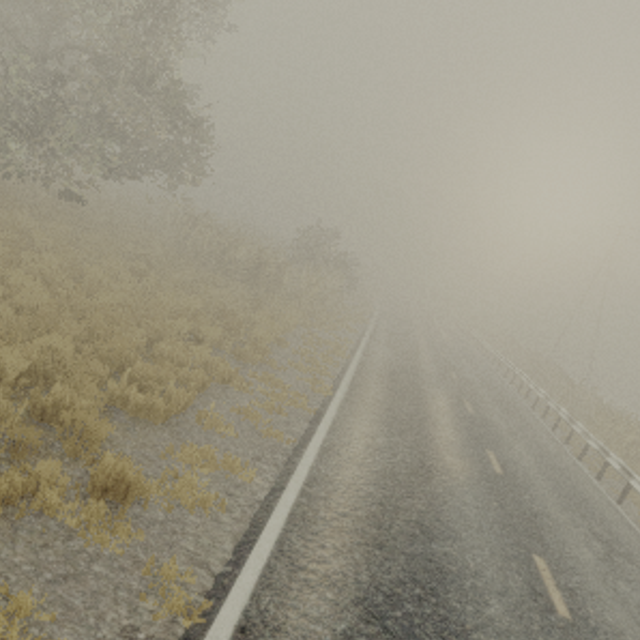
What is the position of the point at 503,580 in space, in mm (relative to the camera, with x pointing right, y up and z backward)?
(2285, -3283, -8254)

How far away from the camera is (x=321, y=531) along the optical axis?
24.9ft

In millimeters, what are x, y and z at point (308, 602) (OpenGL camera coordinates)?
(-108, -2590, -5987)

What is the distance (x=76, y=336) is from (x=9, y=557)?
6027 mm

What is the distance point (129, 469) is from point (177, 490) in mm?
680

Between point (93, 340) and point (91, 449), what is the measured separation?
4260 millimetres

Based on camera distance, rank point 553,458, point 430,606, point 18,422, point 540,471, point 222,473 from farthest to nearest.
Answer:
1. point 553,458
2. point 540,471
3. point 222,473
4. point 18,422
5. point 430,606

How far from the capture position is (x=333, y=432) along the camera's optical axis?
11.8 metres

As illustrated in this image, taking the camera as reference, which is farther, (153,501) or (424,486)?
(424,486)

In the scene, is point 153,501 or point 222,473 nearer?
point 153,501

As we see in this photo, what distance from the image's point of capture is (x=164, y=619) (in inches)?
204

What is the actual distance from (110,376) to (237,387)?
9.64ft

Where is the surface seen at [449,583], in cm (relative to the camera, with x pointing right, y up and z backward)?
(148, -303, -754)

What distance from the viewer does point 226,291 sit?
2128 cm

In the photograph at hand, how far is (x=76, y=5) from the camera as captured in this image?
2036 cm

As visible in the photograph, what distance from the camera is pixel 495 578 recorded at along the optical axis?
820 centimetres

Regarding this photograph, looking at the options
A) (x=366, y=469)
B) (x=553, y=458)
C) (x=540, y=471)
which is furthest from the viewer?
(x=553, y=458)

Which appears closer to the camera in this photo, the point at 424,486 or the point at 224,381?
the point at 424,486

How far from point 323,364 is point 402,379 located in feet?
9.86

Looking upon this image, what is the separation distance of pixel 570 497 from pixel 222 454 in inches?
352

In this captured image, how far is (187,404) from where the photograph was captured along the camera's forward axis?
1004 centimetres

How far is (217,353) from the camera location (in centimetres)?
1461

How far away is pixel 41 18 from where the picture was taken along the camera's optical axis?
79.8 ft
